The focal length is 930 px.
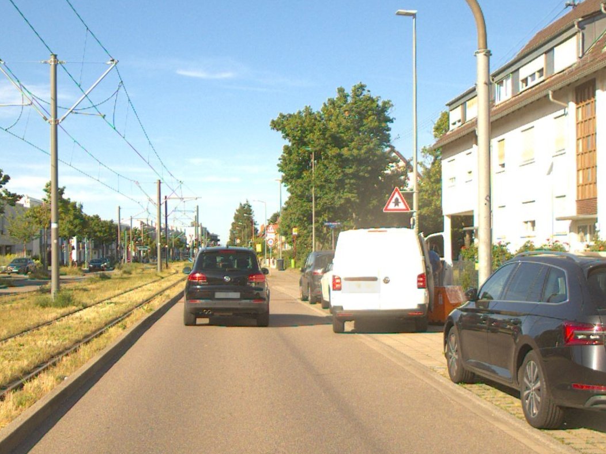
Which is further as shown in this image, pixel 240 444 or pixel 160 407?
pixel 160 407

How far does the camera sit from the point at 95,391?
10.1m

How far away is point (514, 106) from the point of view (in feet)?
124

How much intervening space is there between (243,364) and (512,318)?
15.7 feet

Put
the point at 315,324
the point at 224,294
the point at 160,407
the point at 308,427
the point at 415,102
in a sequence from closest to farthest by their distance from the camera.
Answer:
the point at 308,427, the point at 160,407, the point at 224,294, the point at 315,324, the point at 415,102

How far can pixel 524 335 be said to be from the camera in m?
8.43

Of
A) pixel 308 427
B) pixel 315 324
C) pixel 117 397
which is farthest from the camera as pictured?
pixel 315 324

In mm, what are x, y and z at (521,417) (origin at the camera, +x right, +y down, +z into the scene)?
(1998, 1669, 8672)

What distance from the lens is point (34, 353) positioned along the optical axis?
13874 millimetres

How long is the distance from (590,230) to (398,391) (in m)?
22.8

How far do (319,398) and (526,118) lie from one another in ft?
98.3

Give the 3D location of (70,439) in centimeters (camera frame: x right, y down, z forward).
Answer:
(-190, 165, 744)

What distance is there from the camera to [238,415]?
346 inches

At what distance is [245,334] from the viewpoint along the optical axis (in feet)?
57.9

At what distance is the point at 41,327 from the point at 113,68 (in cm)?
1086

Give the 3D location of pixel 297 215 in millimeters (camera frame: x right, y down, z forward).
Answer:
(-400, -802, 68788)

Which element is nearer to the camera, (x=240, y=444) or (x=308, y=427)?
(x=240, y=444)

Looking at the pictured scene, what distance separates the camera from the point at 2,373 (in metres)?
11.4

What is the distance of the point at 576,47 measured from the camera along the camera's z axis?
33181 millimetres

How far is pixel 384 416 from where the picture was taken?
8707 millimetres

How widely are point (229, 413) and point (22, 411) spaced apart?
2037 millimetres

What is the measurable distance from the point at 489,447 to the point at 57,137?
2230cm

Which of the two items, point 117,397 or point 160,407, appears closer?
point 160,407
